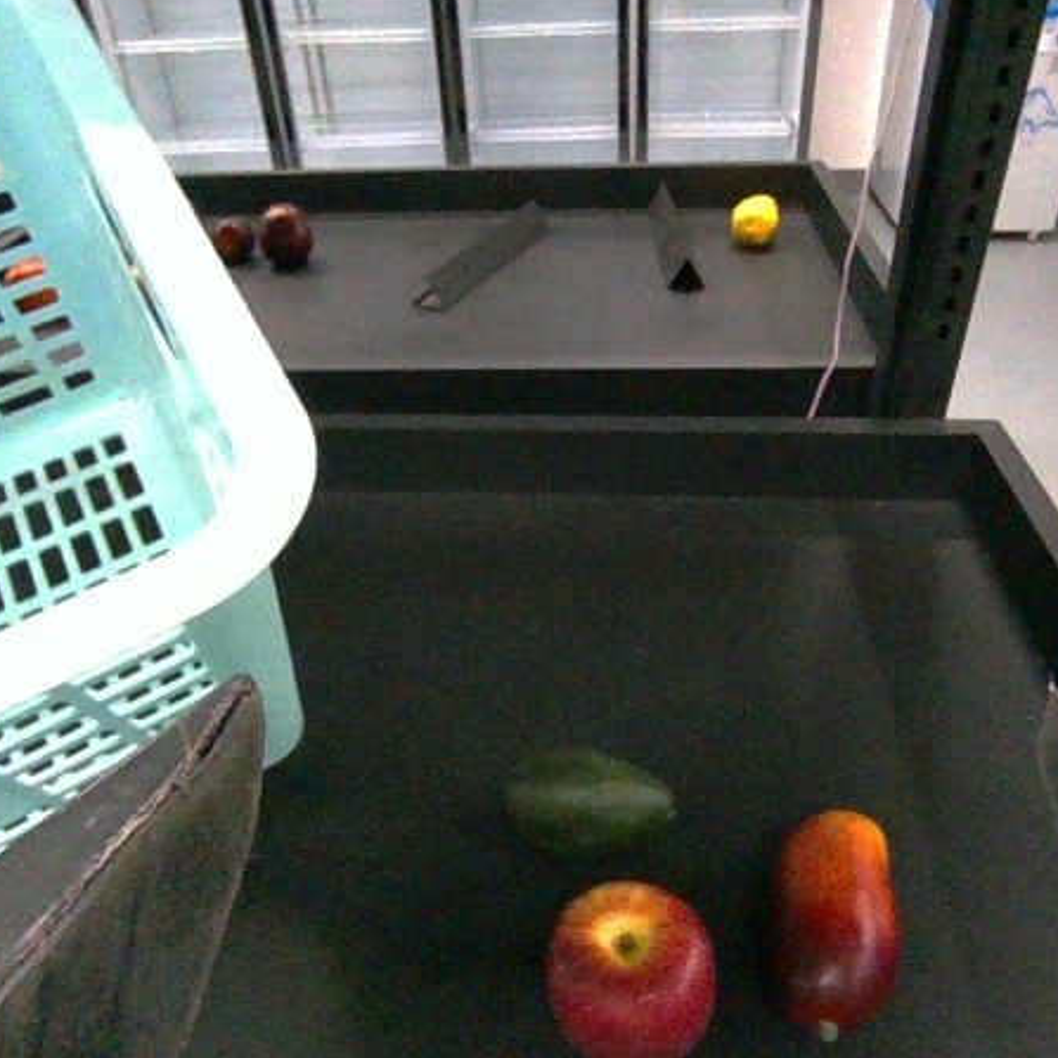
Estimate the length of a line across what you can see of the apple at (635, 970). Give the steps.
Real span: about 7.8 cm
Opposite edges: (547, 970), (715, 970)
Span in the image = 715 - 547 = 168 px
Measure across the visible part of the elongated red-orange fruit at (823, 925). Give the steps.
Real span: about 6.2 cm
Opposite edges: (775, 925), (900, 925)
Span in the image = 900 - 775 = 125 px
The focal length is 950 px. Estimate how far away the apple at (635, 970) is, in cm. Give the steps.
Depth = focal length * real span / span in the image = 950 * 7.8 / 168 = 44.1 cm
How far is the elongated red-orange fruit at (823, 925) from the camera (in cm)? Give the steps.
Depth = focal length * real span / span in the image = 950 * 6.2 / 125 = 47.1 cm
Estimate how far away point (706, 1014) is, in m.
0.433
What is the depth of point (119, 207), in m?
0.249
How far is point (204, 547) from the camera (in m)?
0.188
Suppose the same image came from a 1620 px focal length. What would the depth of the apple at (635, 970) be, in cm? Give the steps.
Depth = focal length * real span / span in the image = 1620 * 7.8 / 168 = 75.2 cm
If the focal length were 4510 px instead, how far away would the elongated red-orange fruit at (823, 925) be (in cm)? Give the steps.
Depth = focal length * real span / span in the image = 4510 * 6.2 / 125 = 223.7 cm
